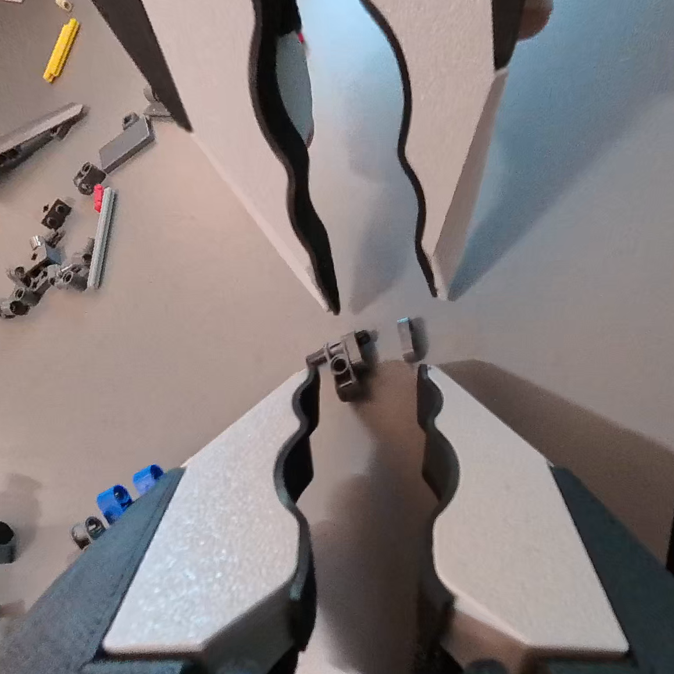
the surface at (302, 250) depth (cm):
14.4
the surface at (176, 287) to the surface at (195, 186) straight line (cm):
5.2
the surface at (630, 29) depth estimate (cm):
17.5
closer to camera (the surface at (53, 229) vs the surface at (176, 287)):
surface at (176, 287)
the surface at (350, 494) depth value (cm):
14.7
further back: the surface at (195, 186) or the surface at (620, 11):
surface at (195, 186)
the surface at (53, 229) to the surface at (630, 29) dist (cm):
27.1
